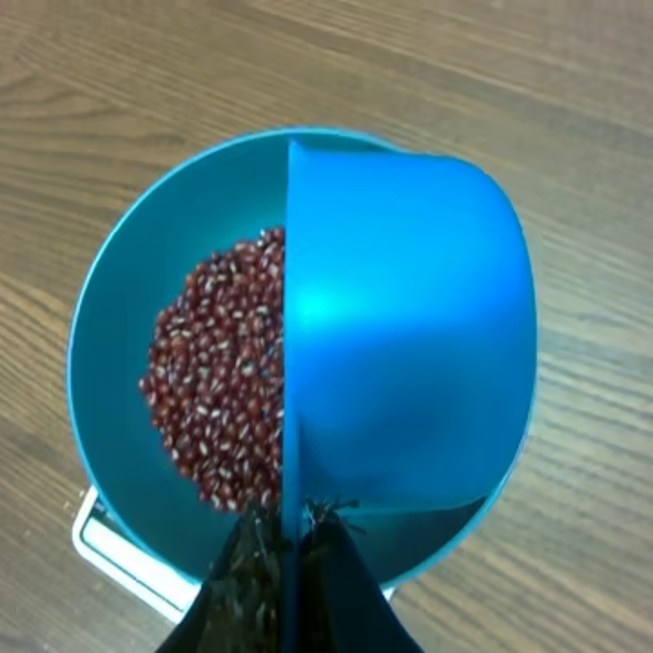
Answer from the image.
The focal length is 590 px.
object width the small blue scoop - 0.045 meters
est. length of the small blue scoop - 0.071 meters
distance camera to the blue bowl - 0.243 meters
